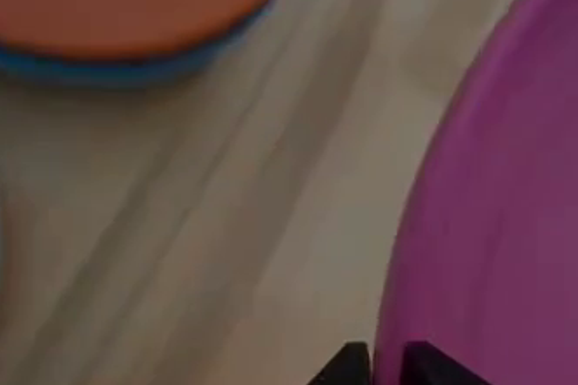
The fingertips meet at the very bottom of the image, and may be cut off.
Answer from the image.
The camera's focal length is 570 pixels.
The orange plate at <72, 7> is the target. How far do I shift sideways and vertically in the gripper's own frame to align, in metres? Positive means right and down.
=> [-0.115, -0.079]
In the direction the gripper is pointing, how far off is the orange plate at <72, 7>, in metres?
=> 0.138
